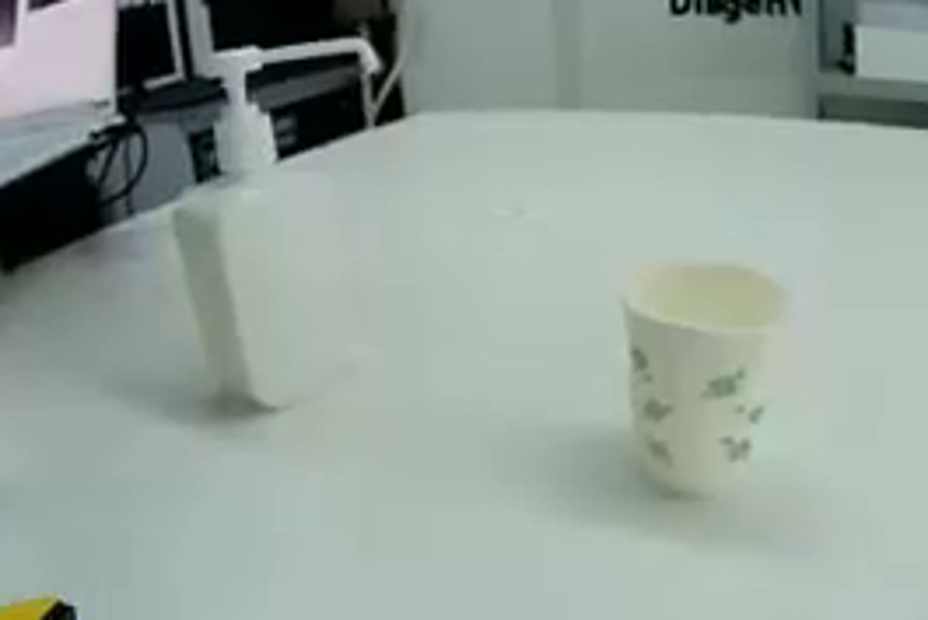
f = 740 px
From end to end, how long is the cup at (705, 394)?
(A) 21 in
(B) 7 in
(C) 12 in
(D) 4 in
D
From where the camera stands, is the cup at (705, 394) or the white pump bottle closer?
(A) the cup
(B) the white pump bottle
A
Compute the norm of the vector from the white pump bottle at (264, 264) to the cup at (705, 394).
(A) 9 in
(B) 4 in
A
